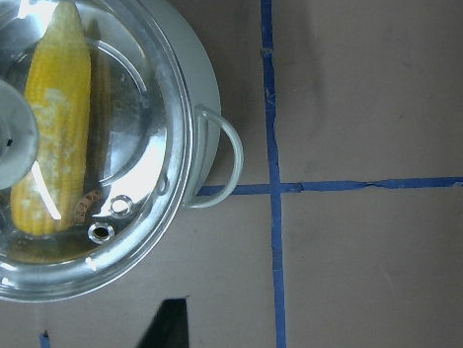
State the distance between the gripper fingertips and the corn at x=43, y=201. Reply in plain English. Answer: The corn at x=43, y=201 sits 263 millimetres from the gripper's fingertips.
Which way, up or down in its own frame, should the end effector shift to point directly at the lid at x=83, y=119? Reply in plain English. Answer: For pointing at the lid at x=83, y=119, the required vertical shift in the tool frame is up.
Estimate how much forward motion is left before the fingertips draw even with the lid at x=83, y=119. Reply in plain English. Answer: Along where the gripper points, the separation between its tips and the lid at x=83, y=119 is 201 millimetres.
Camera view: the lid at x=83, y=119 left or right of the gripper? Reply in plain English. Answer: The lateral correction needed for the lid at x=83, y=119 is to the left.
